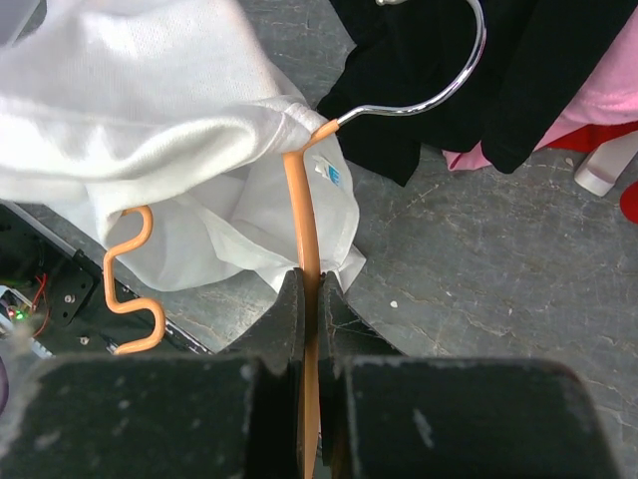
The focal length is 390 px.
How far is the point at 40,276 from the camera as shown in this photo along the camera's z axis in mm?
470

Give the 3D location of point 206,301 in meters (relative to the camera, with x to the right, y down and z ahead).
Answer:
(-0.126, 0.068, 0.437)

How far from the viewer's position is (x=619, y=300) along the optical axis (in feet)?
1.182

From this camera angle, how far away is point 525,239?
38.4cm

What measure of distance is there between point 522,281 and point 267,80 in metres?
0.328

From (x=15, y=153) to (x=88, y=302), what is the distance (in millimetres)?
373

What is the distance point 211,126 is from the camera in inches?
5.47

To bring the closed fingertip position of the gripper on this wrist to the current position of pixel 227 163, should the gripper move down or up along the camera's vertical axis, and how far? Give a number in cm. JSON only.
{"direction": "up", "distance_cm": 4.6}

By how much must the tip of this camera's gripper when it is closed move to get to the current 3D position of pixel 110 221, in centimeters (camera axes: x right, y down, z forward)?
(-8.8, -2.5, 1.7)

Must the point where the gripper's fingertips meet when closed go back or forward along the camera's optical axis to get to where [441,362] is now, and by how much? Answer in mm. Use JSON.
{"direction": "back", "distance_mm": 115}

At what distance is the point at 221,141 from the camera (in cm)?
14.3

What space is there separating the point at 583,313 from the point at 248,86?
14.58 inches

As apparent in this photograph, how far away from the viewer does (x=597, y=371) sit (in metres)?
0.355

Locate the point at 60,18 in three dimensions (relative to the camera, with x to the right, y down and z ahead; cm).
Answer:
(-11.6, -9.9, 17.2)

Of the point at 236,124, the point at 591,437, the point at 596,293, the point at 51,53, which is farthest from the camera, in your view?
the point at 596,293

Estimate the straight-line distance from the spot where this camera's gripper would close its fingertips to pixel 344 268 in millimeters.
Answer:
252

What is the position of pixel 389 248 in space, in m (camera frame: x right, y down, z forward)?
(0.074, 0.009, 0.407)

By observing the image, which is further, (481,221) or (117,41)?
(481,221)

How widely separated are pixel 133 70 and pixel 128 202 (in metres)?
0.061

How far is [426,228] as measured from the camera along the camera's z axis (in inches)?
15.89

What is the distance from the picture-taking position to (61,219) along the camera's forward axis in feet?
1.613

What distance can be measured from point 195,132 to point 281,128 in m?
0.031

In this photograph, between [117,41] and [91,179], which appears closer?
[91,179]

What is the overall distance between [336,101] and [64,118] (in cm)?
31.8

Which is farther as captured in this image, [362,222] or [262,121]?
[362,222]

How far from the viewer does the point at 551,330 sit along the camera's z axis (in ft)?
1.205

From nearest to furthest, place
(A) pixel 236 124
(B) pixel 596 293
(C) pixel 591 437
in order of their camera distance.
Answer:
(C) pixel 591 437 → (A) pixel 236 124 → (B) pixel 596 293
